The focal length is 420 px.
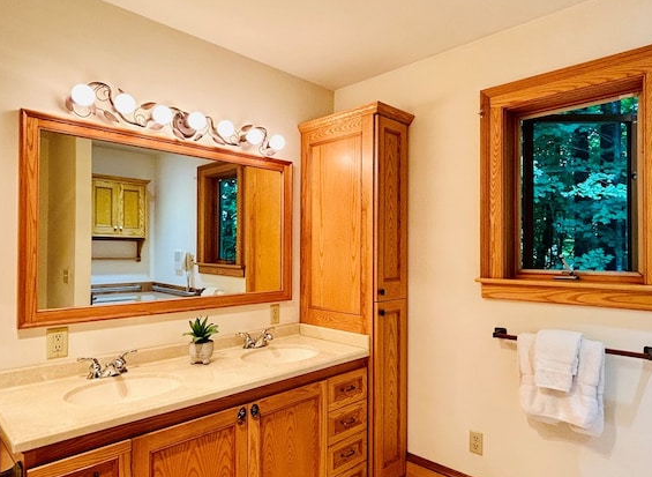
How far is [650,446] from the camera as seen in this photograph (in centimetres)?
172

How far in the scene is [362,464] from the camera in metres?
2.24

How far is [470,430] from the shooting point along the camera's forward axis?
7.41 feet

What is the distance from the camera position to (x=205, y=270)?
2.27 meters

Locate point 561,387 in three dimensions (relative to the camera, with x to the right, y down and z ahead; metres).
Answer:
(1.00, 0.63, 1.79)

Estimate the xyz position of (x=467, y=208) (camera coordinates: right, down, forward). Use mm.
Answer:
(770, -163, 2277)

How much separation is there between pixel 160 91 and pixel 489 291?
6.38ft

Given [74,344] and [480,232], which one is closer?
[74,344]

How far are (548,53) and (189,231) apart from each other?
2001 millimetres

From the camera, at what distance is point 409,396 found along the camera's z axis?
98.5 inches

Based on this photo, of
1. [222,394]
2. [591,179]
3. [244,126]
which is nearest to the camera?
[222,394]

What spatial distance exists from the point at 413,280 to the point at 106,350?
165 centimetres

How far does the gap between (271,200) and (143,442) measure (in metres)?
1.50

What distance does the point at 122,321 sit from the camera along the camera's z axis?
1917mm

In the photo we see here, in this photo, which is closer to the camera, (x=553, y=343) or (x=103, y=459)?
(x=103, y=459)

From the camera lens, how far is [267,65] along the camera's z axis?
254cm

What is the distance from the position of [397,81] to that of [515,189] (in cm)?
98

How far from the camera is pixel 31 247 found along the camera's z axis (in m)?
1.66

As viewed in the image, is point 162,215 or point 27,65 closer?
point 27,65

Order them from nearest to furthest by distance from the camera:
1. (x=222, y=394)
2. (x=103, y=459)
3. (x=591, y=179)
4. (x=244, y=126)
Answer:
1. (x=103, y=459)
2. (x=222, y=394)
3. (x=591, y=179)
4. (x=244, y=126)

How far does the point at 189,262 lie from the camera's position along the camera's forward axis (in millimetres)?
2221

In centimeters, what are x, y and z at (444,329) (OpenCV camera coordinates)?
(67, 51, 236)

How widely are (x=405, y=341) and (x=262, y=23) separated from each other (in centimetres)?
190
